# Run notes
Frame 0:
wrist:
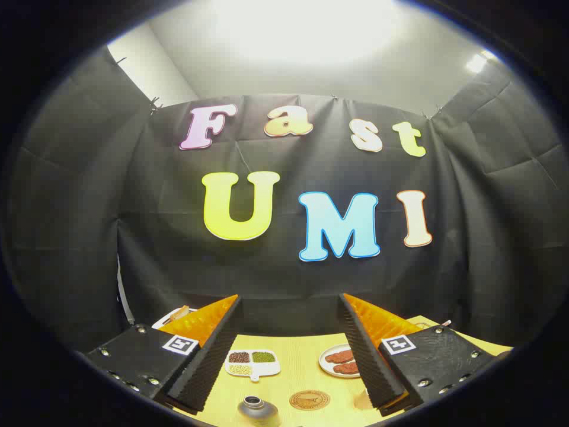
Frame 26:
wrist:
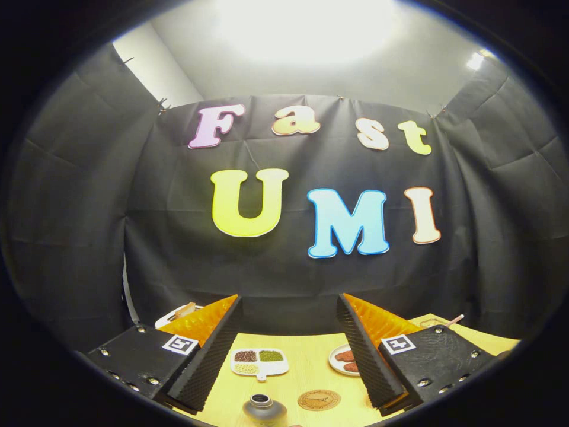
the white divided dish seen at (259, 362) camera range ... 15.5 in
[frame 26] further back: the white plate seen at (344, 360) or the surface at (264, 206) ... the surface at (264, 206)
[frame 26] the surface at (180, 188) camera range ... 29.4 in
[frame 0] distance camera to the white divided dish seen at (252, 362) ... 16.3 in
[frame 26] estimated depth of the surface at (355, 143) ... 32.6 in
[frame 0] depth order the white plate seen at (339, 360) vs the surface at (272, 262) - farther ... the surface at (272, 262)
